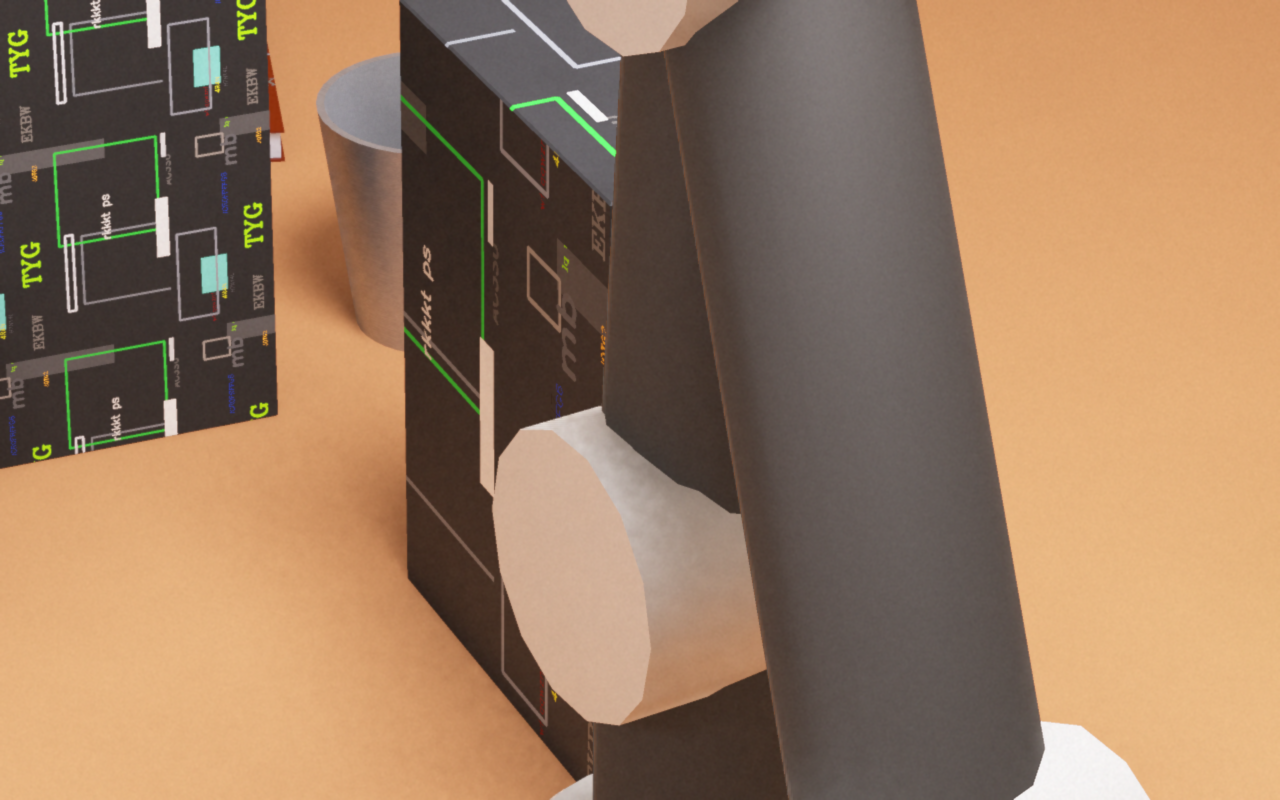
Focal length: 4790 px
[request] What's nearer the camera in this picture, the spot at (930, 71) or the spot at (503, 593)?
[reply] The spot at (503, 593)
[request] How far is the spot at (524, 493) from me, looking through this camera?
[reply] Around 1.40 m
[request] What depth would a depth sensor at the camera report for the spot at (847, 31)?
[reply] Around 1.25 m
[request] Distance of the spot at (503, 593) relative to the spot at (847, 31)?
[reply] Around 0.38 m
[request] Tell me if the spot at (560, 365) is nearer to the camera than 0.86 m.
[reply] No
